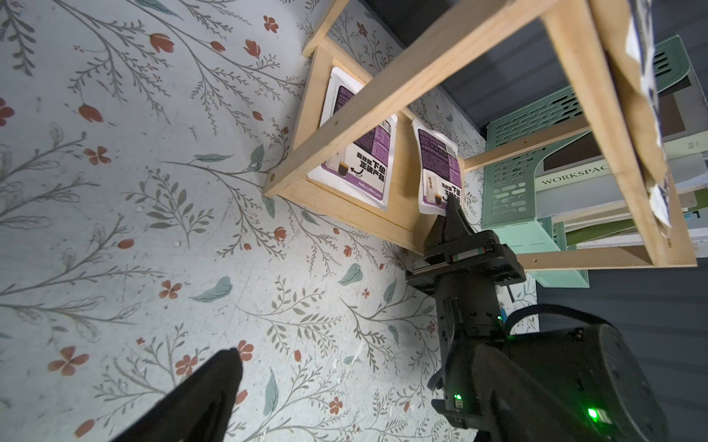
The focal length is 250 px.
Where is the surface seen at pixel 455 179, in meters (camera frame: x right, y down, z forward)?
(0.134, -0.051, 0.328)

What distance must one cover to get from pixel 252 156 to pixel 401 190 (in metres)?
0.17

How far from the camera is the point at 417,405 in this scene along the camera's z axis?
29.5cm

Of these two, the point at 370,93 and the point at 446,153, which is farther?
the point at 446,153

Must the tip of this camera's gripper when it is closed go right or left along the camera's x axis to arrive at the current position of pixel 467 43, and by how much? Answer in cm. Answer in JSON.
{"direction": "right", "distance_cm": 3.6}

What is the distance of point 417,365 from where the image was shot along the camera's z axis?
30.6 centimetres

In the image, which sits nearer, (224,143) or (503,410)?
(503,410)

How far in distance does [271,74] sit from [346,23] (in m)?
0.15

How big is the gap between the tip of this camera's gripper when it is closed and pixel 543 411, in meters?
0.06

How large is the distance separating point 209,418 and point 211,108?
206 millimetres

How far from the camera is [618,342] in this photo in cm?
16.5

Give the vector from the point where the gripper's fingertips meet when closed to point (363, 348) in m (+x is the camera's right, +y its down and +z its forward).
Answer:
(0.010, 0.076, 0.166)

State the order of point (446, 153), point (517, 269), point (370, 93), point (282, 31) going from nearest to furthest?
point (370, 93), point (517, 269), point (282, 31), point (446, 153)

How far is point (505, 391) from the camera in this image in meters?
0.08

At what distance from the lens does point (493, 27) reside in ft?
0.24

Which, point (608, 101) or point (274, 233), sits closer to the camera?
point (608, 101)

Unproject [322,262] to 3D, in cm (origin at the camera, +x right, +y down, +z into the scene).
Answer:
(-3.1, 3.9, 24.8)

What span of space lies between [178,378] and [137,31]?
0.770ft

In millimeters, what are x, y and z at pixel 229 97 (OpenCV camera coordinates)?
(-109, -101, 217)

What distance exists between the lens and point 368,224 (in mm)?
262

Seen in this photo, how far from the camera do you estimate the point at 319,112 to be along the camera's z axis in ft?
0.81

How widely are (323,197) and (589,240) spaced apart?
0.57 metres

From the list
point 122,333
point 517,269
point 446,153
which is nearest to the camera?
point 122,333

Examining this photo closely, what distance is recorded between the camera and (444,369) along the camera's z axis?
0.22 metres

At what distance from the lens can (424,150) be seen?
30.2 centimetres

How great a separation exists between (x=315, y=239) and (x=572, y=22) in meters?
0.21

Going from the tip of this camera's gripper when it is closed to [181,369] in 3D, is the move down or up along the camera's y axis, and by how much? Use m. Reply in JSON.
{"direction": "down", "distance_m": 0.044}
